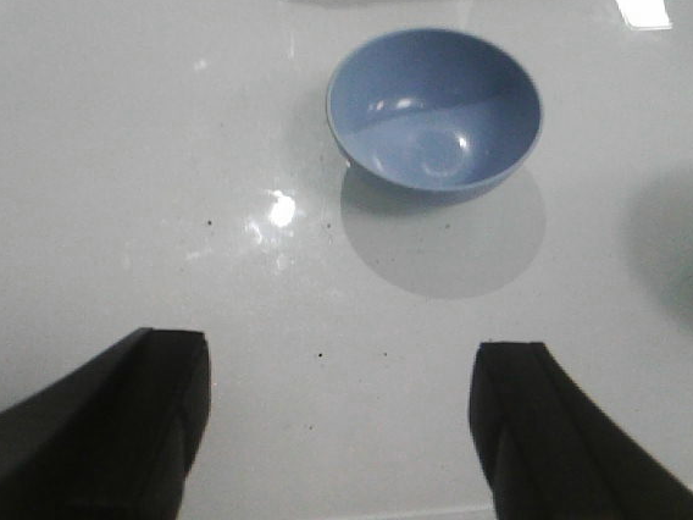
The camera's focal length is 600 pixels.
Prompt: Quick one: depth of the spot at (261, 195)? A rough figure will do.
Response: Around 40 centimeters

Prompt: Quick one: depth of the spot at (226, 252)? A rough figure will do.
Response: Around 38 centimeters

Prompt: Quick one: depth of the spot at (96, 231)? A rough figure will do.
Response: Around 39 centimeters

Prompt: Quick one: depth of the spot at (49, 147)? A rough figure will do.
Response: Around 42 centimeters

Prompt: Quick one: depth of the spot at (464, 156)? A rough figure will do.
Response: Around 41 centimeters

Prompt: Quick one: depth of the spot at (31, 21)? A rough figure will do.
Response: Around 48 centimeters

